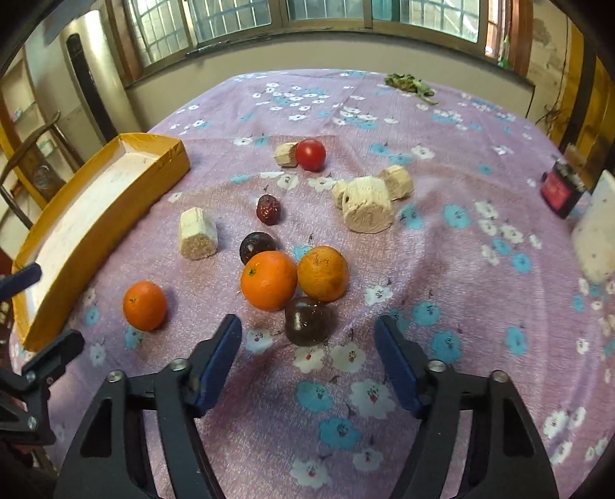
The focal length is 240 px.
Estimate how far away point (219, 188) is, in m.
0.202
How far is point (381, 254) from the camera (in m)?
0.156
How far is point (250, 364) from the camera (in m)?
0.124
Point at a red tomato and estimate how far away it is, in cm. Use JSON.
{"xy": [311, 154], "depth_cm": 19.8}
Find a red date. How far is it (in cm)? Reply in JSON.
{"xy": [267, 209], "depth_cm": 17.2}
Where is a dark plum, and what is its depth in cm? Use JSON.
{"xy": [309, 321], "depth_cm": 11.8}
